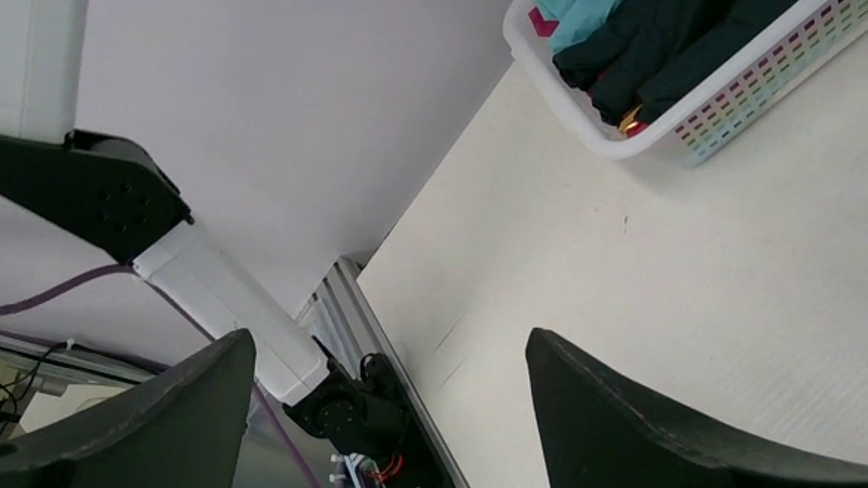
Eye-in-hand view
**How much does the wrist need to advance for the fingertips to be even with the white perforated plastic basket at (827, 20) in inches?**
11.0 inches

**How much do the fingers need to go left or right to get in line with the white perforated plastic basket at (827, 20) in inches?**
11.0 inches to the right

